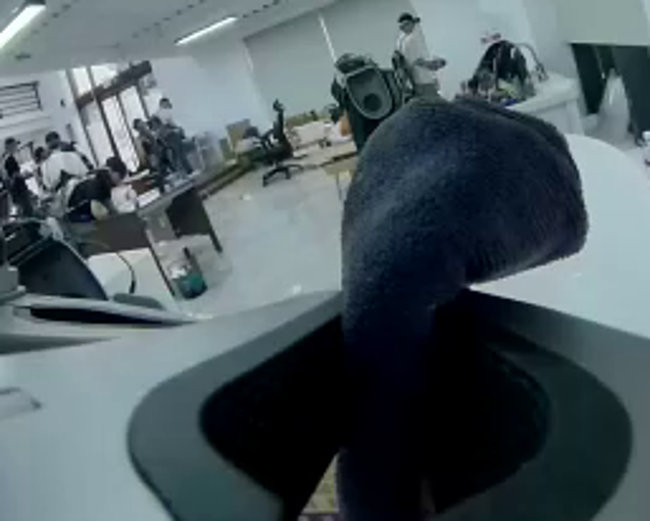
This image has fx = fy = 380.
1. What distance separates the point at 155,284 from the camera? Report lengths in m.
In this image, the depth of the point at 155,284 is roughly 2.53m.
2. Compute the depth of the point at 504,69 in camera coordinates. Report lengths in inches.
From the lens, the point at 504,69 is about 73in away.
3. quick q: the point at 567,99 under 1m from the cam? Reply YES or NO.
NO
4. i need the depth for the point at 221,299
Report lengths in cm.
The distance from the camera to the point at 221,299 is 296cm.
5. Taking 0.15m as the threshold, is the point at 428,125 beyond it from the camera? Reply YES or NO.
NO
